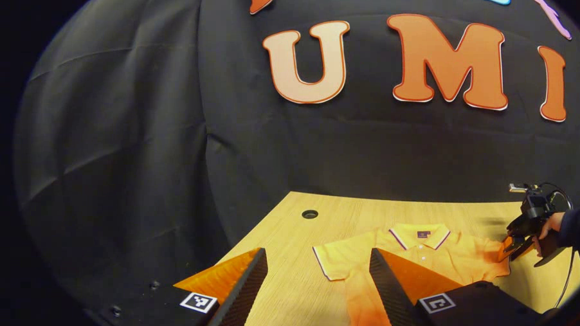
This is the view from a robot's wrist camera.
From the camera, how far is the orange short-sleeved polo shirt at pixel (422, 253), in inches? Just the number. 15.5
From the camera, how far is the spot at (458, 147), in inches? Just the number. 19.1
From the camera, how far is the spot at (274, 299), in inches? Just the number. 13.3
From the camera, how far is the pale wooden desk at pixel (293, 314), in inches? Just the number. 11.7
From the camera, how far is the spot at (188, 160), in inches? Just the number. 28.6
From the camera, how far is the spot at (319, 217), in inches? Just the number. 26.1
